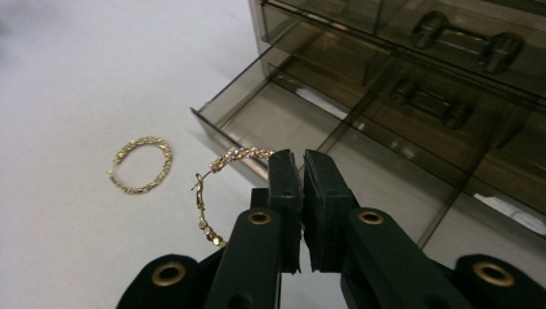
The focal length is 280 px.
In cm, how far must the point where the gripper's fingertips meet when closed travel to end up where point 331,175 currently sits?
3.0

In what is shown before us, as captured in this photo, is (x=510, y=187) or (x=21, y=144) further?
(x=21, y=144)

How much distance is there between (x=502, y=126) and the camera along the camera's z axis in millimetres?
119

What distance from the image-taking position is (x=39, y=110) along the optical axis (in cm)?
24.3

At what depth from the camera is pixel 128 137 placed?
0.700ft

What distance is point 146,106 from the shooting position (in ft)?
0.748

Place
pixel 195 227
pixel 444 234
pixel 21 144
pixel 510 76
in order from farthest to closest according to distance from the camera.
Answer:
pixel 21 144
pixel 195 227
pixel 444 234
pixel 510 76

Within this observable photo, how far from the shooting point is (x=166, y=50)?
0.261 m

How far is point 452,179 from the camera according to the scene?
15.6 centimetres

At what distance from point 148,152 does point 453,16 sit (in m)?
0.193

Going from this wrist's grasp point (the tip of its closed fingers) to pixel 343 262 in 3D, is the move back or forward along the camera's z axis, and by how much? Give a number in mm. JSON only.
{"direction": "back", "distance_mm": 38}

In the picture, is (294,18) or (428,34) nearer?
(428,34)

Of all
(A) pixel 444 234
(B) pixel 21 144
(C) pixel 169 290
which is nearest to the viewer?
(C) pixel 169 290

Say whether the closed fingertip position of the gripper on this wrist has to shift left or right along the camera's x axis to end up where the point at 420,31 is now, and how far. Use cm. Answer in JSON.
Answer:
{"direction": "right", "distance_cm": 4.7}

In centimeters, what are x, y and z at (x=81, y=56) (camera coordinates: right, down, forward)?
(-19.0, -9.8, 27.6)

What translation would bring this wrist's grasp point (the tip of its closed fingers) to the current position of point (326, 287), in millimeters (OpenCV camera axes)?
(19, 62, 32)

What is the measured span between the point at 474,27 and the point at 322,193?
8.5 centimetres

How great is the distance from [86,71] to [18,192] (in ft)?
0.402

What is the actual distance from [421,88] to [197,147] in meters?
0.144

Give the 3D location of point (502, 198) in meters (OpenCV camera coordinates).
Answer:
(0.127, 0.025, 0.153)

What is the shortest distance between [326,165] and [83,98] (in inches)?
9.63

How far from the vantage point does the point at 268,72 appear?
0.209 meters

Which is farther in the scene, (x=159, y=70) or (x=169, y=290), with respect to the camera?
(x=159, y=70)

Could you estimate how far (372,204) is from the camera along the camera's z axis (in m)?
0.162

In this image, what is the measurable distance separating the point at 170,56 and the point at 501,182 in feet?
0.873

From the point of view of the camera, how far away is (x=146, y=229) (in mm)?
173

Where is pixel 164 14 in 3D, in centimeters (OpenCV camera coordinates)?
(-11.5, -14.8, 29.4)
